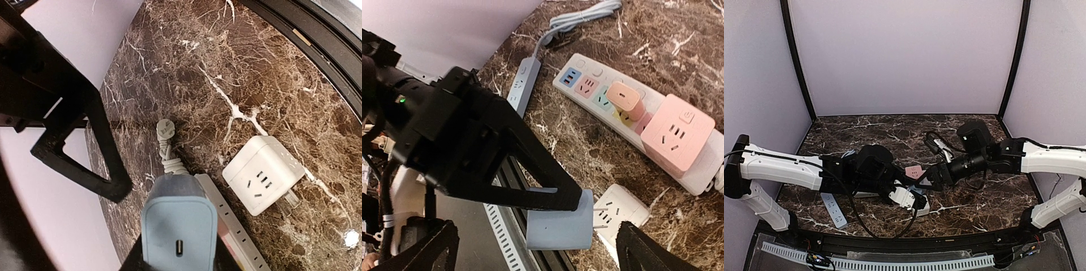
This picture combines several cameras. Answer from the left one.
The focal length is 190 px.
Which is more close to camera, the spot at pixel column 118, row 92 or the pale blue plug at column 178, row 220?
the pale blue plug at column 178, row 220
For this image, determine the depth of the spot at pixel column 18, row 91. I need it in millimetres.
approx. 75 mm
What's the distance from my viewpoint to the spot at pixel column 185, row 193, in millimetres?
approx. 66 mm
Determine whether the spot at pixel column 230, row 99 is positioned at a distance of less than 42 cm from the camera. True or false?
true
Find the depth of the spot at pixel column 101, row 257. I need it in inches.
approx. 21.2 in
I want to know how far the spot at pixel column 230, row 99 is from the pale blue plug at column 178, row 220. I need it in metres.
approx. 0.209 m
